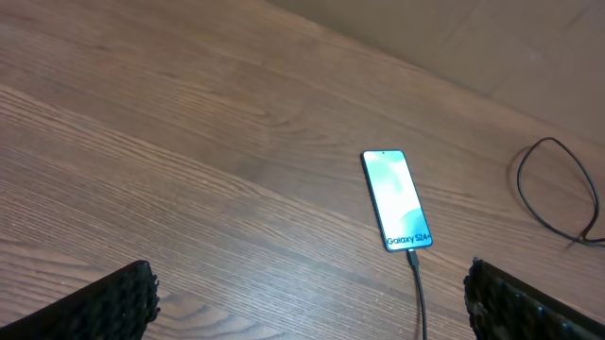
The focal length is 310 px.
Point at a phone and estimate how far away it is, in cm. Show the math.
Position in the image: (400, 212)
Endpoints: (382, 150), (410, 248)
Apparent size = √((410 - 382)² + (248 - 150)²) = 102 px
True size ≈ 15.5 cm
Distance = focal length · true size / apparent size = 310 · 15.5 / 102 = 47.1 cm
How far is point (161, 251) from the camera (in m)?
0.36
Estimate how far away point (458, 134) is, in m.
0.56
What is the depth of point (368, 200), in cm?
45.5
